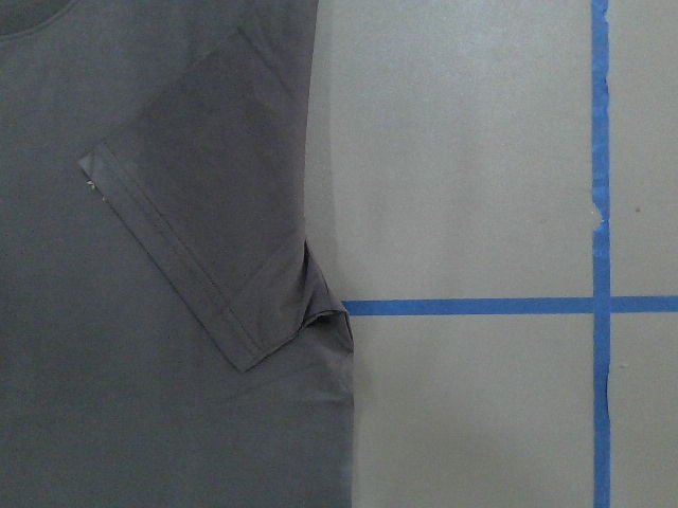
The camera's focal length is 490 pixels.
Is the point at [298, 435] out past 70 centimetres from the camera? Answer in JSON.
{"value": false}
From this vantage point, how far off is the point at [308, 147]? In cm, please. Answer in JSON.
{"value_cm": 30.9}
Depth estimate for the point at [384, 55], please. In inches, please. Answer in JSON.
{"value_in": 12.0}
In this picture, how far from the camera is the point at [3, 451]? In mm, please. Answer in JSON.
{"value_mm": 328}
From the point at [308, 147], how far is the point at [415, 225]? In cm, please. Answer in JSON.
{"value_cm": 8.4}
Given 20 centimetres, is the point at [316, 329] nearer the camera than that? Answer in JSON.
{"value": false}
